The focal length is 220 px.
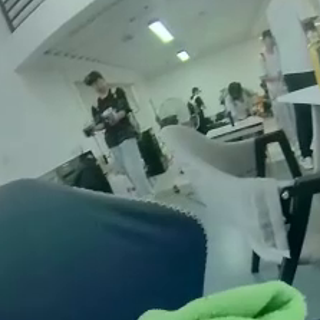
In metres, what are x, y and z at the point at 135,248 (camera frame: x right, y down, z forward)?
(-0.028, 0.102, 0.235)

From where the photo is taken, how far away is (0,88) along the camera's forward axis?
2.275 meters

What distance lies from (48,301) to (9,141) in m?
2.603

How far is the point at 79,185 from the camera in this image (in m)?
1.904

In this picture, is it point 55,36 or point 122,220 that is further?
point 55,36

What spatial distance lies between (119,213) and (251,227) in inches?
12.13

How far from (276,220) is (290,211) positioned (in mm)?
32

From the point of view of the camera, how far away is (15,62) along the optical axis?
2.535 m

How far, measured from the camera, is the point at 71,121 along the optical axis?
331.4 cm

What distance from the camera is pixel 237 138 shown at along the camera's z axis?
2309 millimetres

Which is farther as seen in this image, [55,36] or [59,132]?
[59,132]

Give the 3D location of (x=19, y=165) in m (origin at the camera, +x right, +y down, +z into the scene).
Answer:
(-1.576, -0.011, 2.211)

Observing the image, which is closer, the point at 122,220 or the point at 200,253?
the point at 122,220

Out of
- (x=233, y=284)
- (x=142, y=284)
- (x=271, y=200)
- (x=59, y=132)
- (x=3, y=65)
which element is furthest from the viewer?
(x=59, y=132)

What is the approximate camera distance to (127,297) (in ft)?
0.665

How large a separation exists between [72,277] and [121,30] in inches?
160.08

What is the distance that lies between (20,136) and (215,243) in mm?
2414

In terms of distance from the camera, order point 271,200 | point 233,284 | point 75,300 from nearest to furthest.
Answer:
point 75,300, point 271,200, point 233,284

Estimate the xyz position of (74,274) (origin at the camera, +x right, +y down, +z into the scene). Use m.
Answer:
(-0.085, 0.108, 0.179)

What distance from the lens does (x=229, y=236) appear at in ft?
4.183

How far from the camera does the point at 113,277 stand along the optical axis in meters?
0.204

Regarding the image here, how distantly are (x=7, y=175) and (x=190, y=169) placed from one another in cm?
227.5

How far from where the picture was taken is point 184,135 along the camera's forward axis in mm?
622
